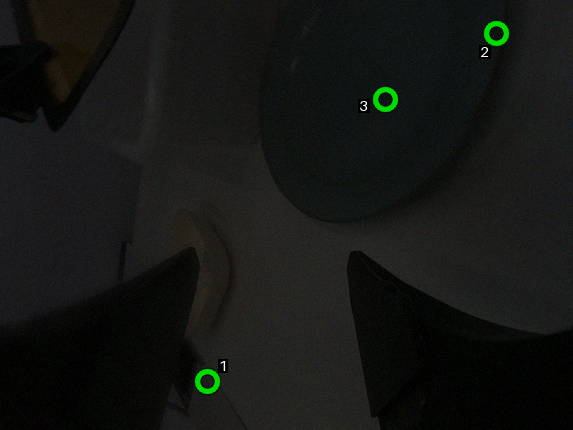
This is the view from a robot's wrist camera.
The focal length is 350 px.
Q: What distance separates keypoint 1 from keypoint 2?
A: About 46.8 cm apart.
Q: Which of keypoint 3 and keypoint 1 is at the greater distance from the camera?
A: Keypoint 1 sits farther back.
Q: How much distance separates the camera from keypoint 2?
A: It's 17.6 cm away.
